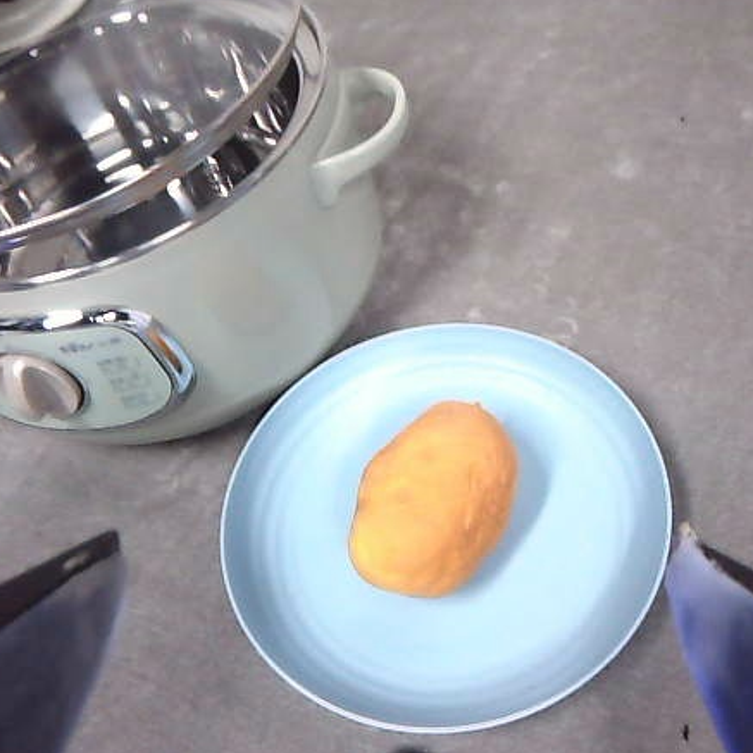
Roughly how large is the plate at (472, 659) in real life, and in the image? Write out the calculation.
Real span ≈ 19.7 cm
Opposite edges: (221, 528), (669, 528)
Span in the image = 669 - 221 = 448 px
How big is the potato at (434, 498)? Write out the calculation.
Real span ≈ 8.5 cm
Opposite edges: (416, 594), (454, 402)
Span in the image = sqrt((454 - 416)^2 + (594 - 402)^2) = 196 px
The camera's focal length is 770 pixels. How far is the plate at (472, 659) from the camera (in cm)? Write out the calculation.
Depth = focal length * real span / span in the image = 770 * 19.7 / 448 = 33.9 cm
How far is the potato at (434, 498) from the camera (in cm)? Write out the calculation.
Depth = focal length * real span / span in the image = 770 * 8.5 / 196 = 33.4 cm
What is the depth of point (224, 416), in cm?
39.0
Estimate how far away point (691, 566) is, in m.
0.12
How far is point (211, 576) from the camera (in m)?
0.37
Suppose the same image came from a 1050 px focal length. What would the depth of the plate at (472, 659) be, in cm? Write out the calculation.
Depth = focal length * real span / span in the image = 1050 * 19.7 / 448 = 46.2 cm
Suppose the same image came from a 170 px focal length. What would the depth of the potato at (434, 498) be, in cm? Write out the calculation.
Depth = focal length * real span / span in the image = 170 * 8.5 / 196 = 7.4 cm
